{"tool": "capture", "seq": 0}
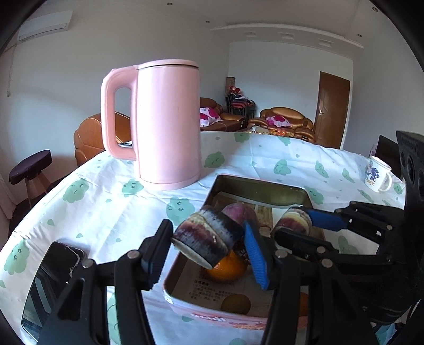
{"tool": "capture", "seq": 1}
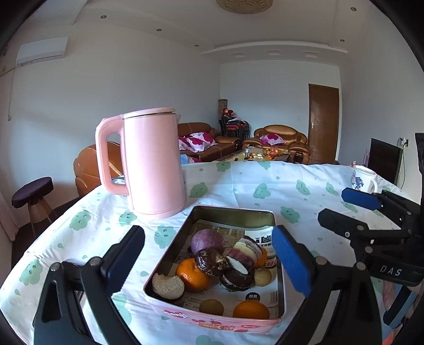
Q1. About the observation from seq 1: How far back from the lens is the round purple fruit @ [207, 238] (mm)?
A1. about 212 mm

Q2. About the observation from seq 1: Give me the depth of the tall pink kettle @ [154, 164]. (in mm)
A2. about 304 mm

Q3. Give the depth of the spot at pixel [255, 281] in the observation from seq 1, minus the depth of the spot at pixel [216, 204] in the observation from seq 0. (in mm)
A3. -82 mm

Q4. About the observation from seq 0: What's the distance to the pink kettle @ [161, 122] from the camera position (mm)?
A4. about 241 mm

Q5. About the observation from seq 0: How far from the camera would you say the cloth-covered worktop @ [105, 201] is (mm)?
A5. about 248 mm

